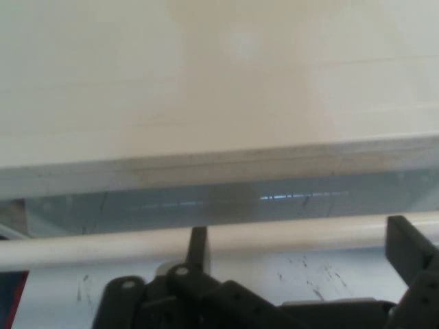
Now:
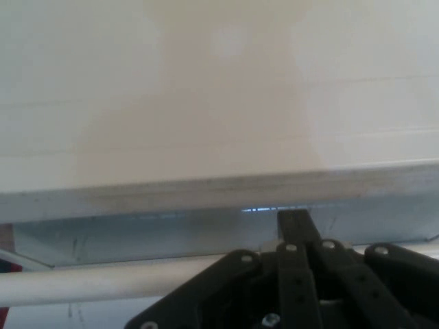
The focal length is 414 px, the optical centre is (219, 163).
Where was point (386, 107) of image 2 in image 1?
[357, 89]
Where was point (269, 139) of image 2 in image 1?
[248, 118]
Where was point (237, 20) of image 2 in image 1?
[222, 11]
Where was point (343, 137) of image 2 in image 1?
[316, 116]
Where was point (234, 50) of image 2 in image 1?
[219, 38]
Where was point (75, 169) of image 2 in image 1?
[72, 146]
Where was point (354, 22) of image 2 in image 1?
[330, 11]
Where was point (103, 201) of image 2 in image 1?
[98, 175]
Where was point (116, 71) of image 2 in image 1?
[110, 59]
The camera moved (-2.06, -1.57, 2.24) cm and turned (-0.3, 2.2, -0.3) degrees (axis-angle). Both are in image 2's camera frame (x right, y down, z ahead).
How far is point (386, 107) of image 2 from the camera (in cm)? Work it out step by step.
Same point in image 1: (357, 89)
Lens distortion: small
Corrected for the turn = (357, 89) rotated by (0.3, -2.2, 0.3) degrees = (340, 88)
Shift in x = 340 - 386 = -46 px
Pixels from centre = 340 - 219 = 121 px
Depth = (focal length · move right - pixels from centre · move ahead) / shift = (414 · (-2.06) - 121 · 2.24) / (-46) = (-852.84 - 271.04) / (-46) = -1123.88 / (-46) = 24.4 cm
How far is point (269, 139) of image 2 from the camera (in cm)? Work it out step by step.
Same point in image 1: (248, 118)
Lens distortion: small
Corrected for the turn = (248, 118) rotated by (0.3, -2.2, 0.3) degrees = (232, 116)
Shift in x = 232 - 269 = -37 px
Pixels from centre = 232 - 219 = 13 px
Depth = (focal length · move right - pixels from centre · move ahead) / shift = (414 · (-2.06) - 13 · 2.24) / (-37) = (-852.84 - 29.12) / (-37) = -881.96 / (-37) = 23.8 cm
